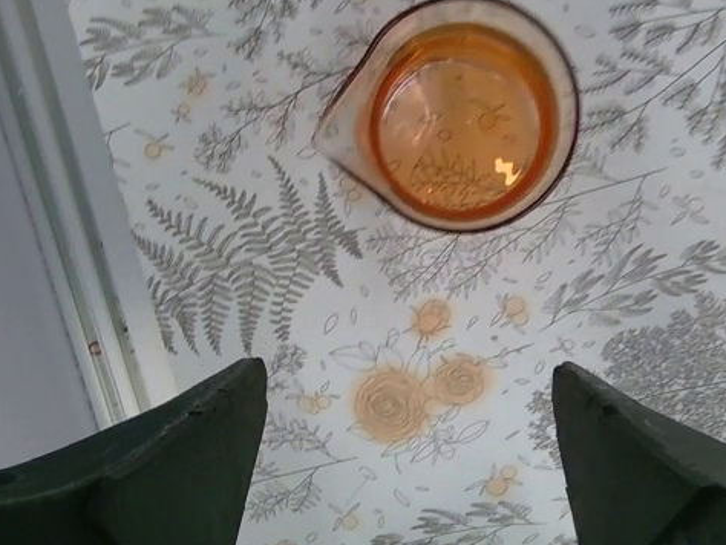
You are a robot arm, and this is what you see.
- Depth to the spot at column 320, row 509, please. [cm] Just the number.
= 35.0
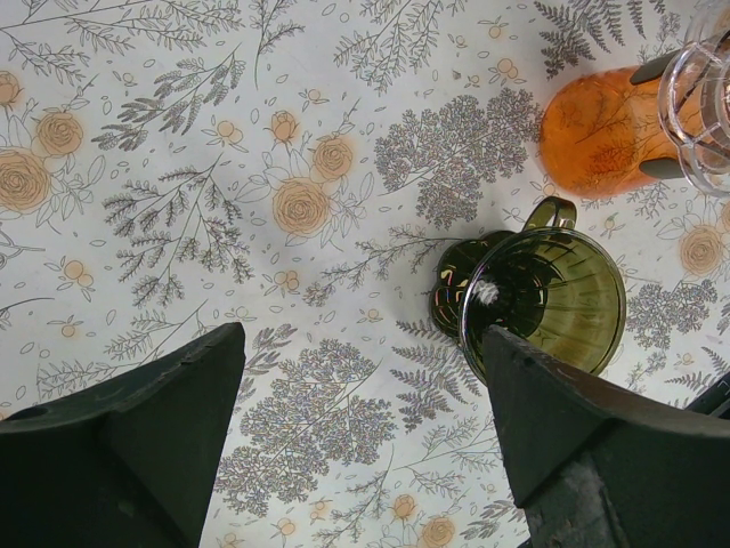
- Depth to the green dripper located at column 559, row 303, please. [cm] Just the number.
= 30.6
